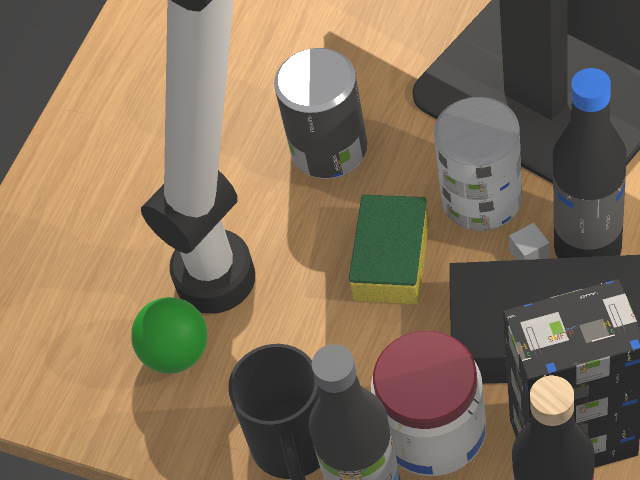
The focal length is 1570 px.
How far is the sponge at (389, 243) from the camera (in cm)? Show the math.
Actual size ~ 9.7 cm
Endpoints: (382, 301), (395, 196)
Apparent size = sqrt((395 - 382)**2 + (301 - 196)**2) = 106 px
Distance from the camera = focal length * actual size / apparent size = 1570 * 9.7 / 106 = 143.7 cm
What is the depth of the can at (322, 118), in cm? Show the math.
Actual size ~ 12.6 cm
Endpoints: (308, 49), (334, 177)
Apparent size = sqrt((334 - 308)**2 + (177 - 49)**2) = 131 px
Distance from the camera = focal length * actual size / apparent size = 1570 * 12.6 / 131 = 151.0 cm
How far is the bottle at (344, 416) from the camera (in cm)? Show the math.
Actual size ~ 5.7 cm
Endpoints: (309, 424), (384, 408)
Apparent size = sqrt((384 - 309)**2 + (424 - 408)**2) = 77 px
Distance from the camera = focal length * actual size / apparent size = 1570 * 5.7 / 77 = 116.2 cm
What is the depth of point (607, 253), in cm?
136.8
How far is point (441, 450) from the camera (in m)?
1.26
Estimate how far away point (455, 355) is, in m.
1.25
